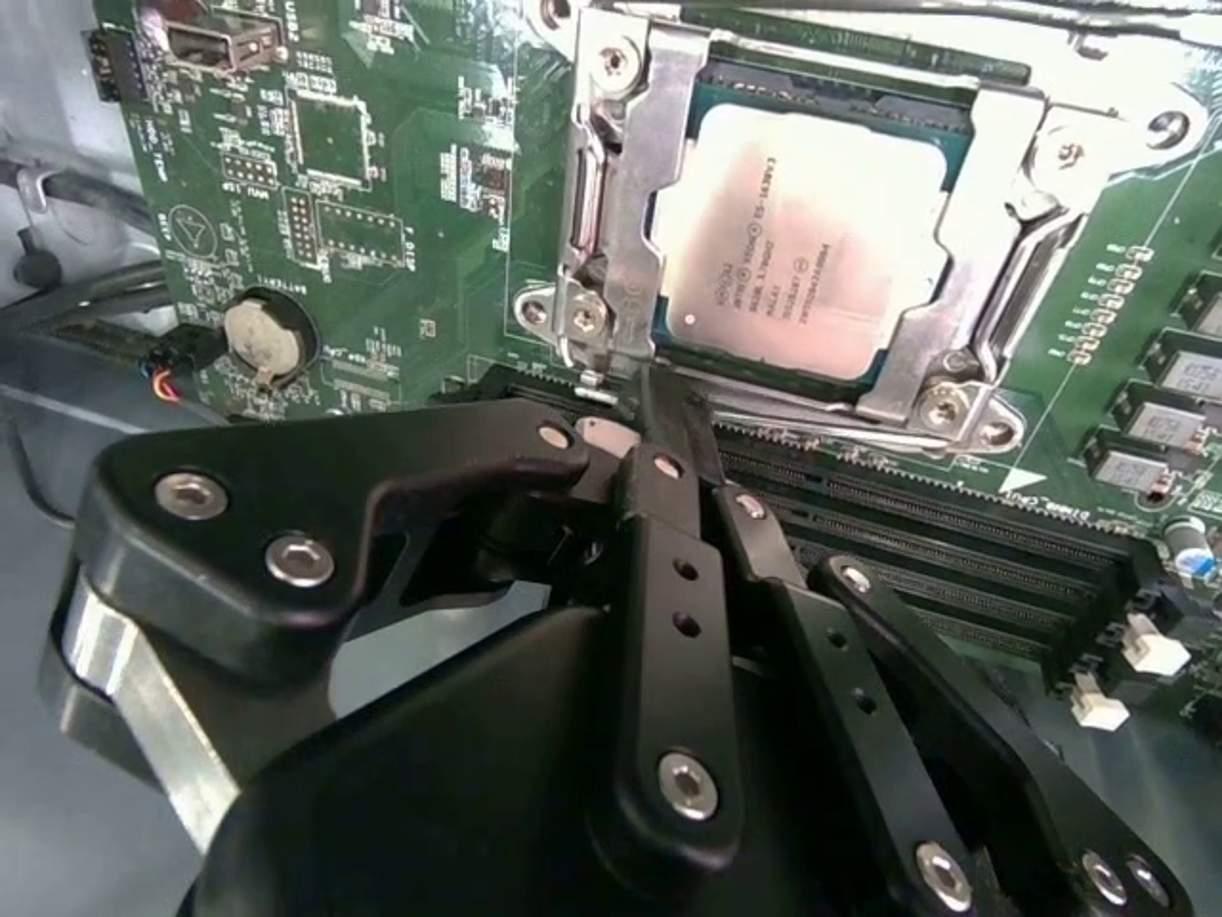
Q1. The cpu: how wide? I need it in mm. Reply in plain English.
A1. About 47 millimetres.

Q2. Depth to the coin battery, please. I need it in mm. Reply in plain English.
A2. The depth is 178 millimetres.

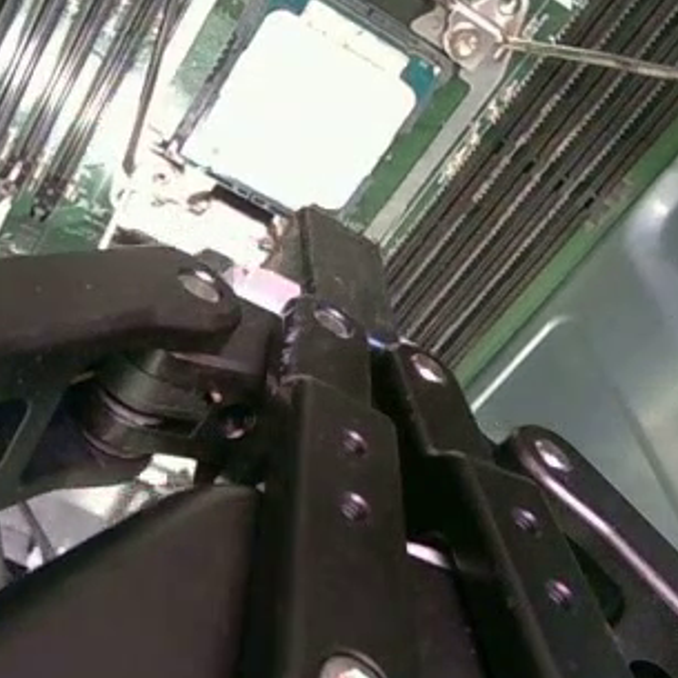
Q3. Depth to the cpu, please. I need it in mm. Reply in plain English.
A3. The depth is 220 millimetres.

